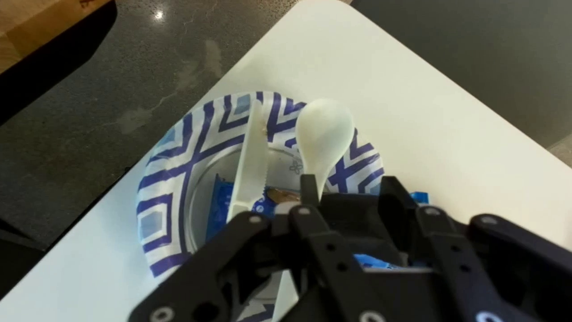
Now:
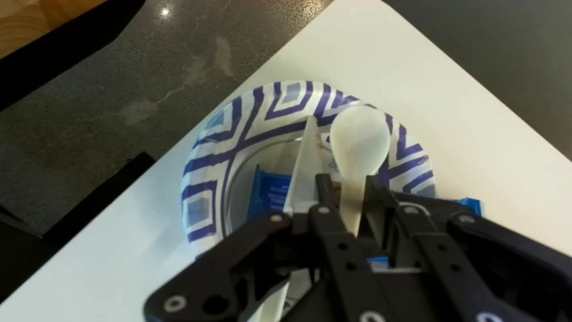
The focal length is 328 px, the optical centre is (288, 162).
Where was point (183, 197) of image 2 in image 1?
[137, 212]
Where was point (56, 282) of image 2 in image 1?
[28, 298]
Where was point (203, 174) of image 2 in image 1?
[155, 189]
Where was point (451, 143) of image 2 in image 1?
[414, 137]
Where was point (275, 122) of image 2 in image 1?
[229, 133]
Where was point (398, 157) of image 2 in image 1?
[352, 157]
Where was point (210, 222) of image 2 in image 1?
[163, 233]
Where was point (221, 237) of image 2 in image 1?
[180, 246]
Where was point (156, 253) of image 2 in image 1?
[122, 264]
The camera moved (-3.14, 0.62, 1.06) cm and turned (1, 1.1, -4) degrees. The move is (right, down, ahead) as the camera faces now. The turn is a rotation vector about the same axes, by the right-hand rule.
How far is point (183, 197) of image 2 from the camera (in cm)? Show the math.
In image 1: (137, 212)
Lens distortion: small
Without the rotation = (137, 212) rotated by (-1, -1.1, 4) degrees = (126, 207)
Shift in x = 126 - 183 = -57 px
Pixels from centre = 126 - 288 = -162 px
Depth = (focal length * move right - pixels from centre * move ahead) / shift = (328 * (-3.14) - (-162) * 1.06) / (-57) = (-1029.92 - (-171.72)) / (-57) = -858.2 / (-57) = 15.1 cm
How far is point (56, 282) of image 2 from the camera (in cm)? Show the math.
In image 1: (28, 298)
Lens distortion: small
Without the rotation = (28, 298) rotated by (-1, -1.1, 4) degrees = (6, 288)
Shift in x = 6 - 56 = -50 px
Pixels from centre = 6 - 288 = -282 px
Depth = (focal length * move right - pixels from centre * move ahead) / shift = (328 * (-3.14) - (-282) * 1.06) / (-50) = (-1029.92 - (-298.92)) / (-50) = -731 / (-50) = 14.6 cm
